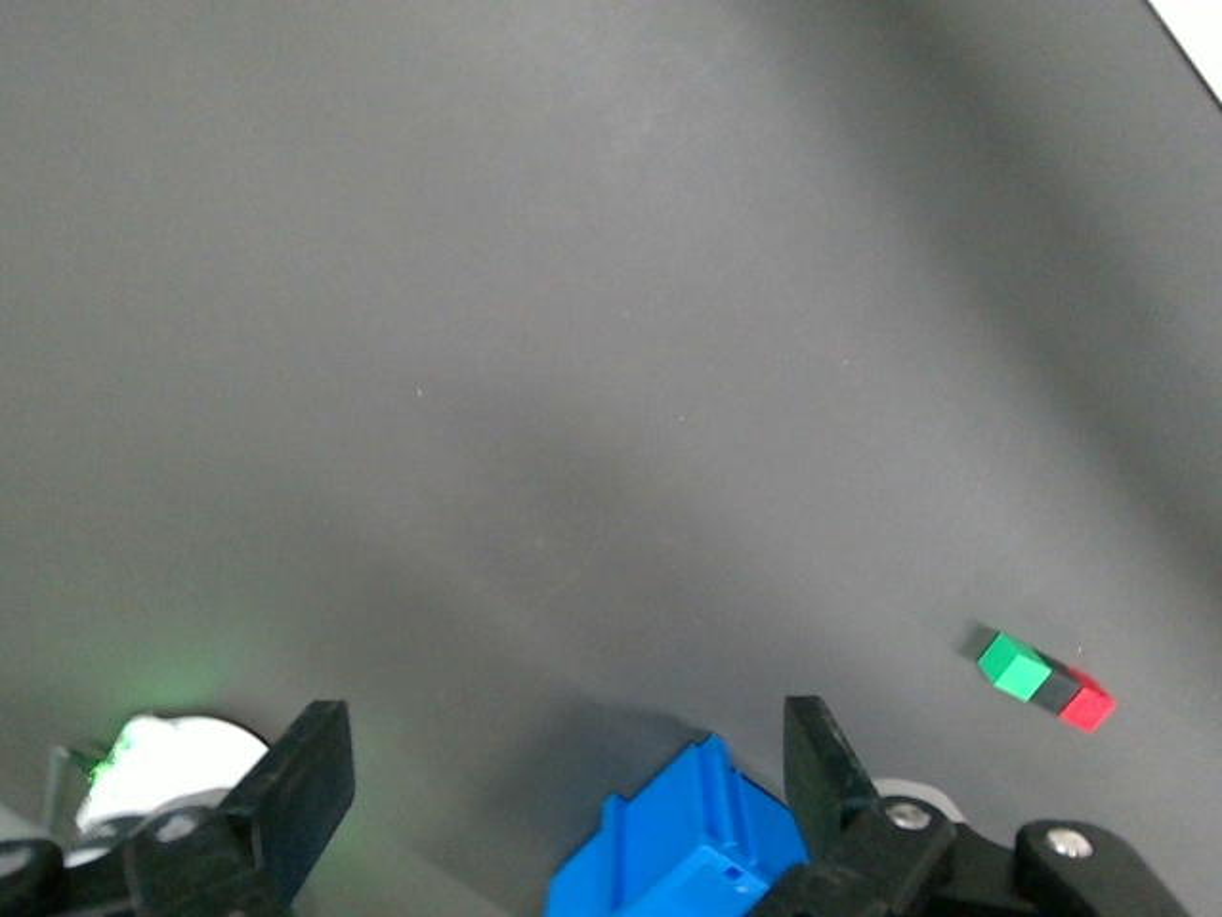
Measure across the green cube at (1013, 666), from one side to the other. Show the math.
Real span ≈ 4.6 cm
Edge pixels: (998, 686), (1030, 646)
Span in the image = √((1030 − 998)² + (686 − 646)²) = 51 px
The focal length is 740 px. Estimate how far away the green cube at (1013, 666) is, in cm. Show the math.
Distance = focal length × real span / span in the image = 740 × 4.6 / 51 = 66.7 cm
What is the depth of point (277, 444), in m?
0.613
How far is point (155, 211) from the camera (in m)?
0.557
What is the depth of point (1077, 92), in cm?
51.1
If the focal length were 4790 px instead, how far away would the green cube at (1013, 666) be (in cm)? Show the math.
Distance = focal length × real span / span in the image = 4790 × 4.6 / 51 = 432.0 cm
